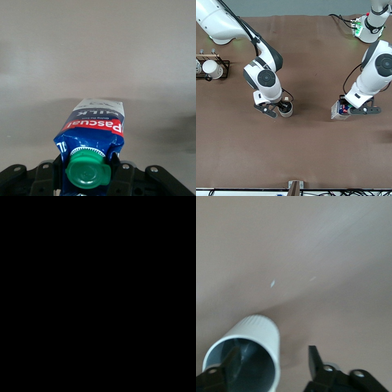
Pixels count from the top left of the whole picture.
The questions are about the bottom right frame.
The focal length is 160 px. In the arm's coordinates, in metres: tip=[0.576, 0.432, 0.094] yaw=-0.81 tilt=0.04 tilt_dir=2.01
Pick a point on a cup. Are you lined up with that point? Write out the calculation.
Cup: at (260, 333)
Going straight down, the gripper lands at: (274, 350)
Gap right in the picture ≈ -0.019 m
Gap up in the picture ≈ 0.010 m
Picture right, in the arm's axes = (cos(yaw), sin(yaw)) = (cos(-0.81), sin(-0.81)) = (0.689, -0.724)
Picture up, in the arm's axes = (-sin(yaw), cos(yaw)) = (0.724, 0.689)
Move = gap right × picture right + gap up × picture up = -0.019 × (0.689, -0.724) + 0.010 × (0.724, 0.689) = (-0.006, 0.021) m
New position = tip + move = (0.576, 0.432) + (-0.006, 0.021) = (0.570, 0.453) m
Distance to move = √((-0.006)² + 0.021²) = 0.022 m
Lined up (within 0.02 m)? 0.022 ≥ 0.02, so no
